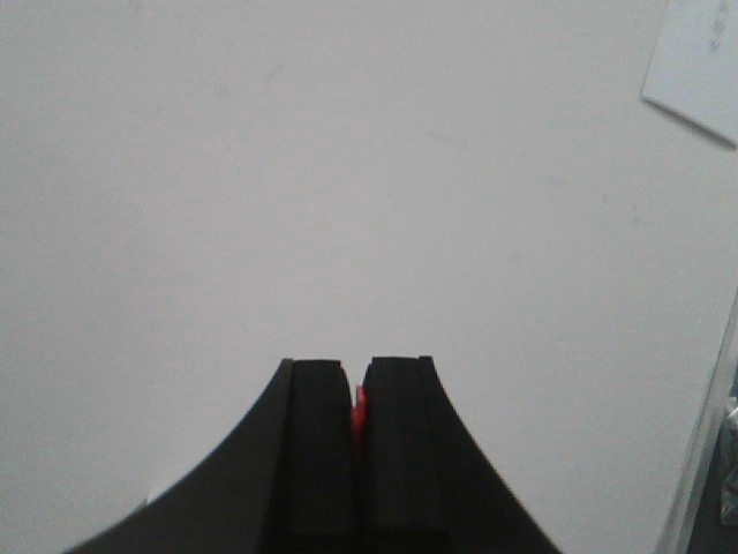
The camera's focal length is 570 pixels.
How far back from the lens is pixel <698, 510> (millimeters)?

871 mm

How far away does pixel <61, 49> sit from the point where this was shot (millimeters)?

638 mm

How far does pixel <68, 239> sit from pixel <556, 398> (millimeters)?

678 mm

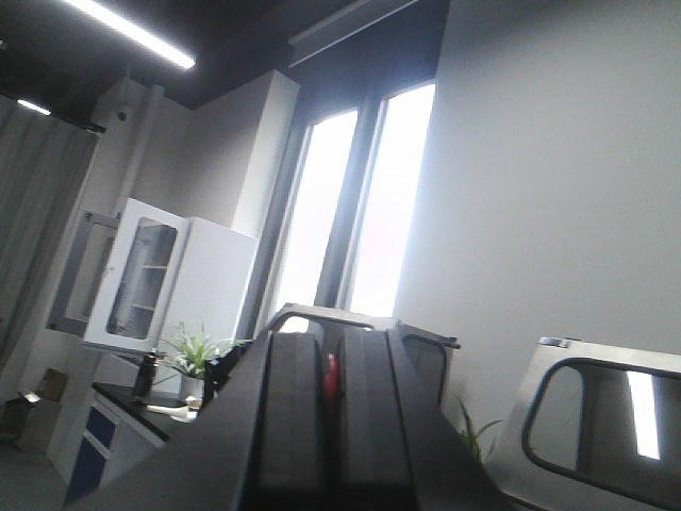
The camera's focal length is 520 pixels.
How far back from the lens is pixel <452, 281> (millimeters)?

2090 mm

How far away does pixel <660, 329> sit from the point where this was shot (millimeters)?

1501 mm

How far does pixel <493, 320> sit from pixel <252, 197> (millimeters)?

2364 mm

